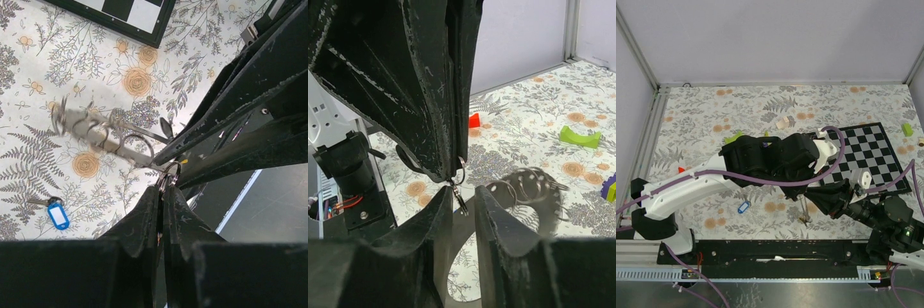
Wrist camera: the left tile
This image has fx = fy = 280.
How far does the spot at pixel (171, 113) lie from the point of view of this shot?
approx. 420 mm
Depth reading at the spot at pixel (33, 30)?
approx. 389 mm
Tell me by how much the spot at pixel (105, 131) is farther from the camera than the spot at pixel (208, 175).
approx. 278 mm
